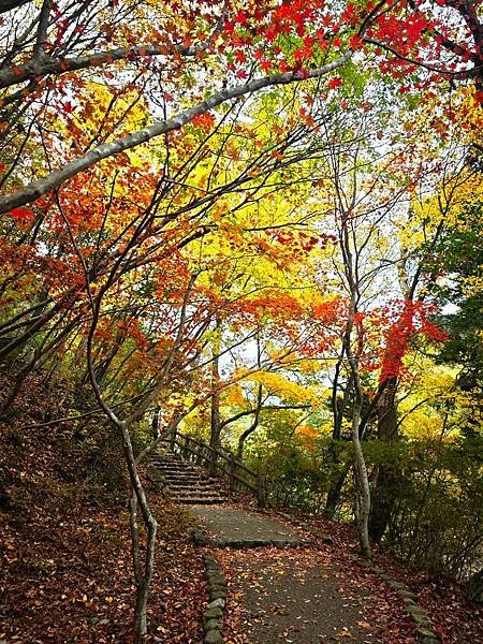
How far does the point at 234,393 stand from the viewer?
1477 cm

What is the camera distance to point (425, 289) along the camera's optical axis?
10484 mm

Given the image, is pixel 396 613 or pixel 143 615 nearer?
pixel 143 615

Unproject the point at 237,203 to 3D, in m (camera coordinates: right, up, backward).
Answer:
(-0.08, 2.64, -9.73)

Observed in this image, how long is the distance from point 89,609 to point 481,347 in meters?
7.74

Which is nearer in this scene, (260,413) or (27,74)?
(27,74)

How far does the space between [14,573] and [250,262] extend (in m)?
6.95

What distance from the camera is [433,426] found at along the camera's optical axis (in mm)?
11320

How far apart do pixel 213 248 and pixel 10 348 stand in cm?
460

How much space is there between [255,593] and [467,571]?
431cm

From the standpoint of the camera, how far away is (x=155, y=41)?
4387 millimetres

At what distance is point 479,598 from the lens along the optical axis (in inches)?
266

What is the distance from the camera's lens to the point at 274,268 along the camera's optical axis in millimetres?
10547

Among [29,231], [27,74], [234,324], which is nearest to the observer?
[27,74]

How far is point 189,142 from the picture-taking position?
20.7 ft

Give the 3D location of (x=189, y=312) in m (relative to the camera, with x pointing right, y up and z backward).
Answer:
(-1.07, 0.19, -8.94)

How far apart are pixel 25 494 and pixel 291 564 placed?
436 centimetres

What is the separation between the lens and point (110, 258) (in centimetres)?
513

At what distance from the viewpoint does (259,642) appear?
181 inches

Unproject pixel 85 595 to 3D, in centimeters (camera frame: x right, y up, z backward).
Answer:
(-183, -320, -512)

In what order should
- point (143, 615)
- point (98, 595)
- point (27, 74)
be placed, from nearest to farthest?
point (27, 74)
point (143, 615)
point (98, 595)

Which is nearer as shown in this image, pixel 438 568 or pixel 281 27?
pixel 281 27

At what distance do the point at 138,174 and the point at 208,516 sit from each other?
7.40m
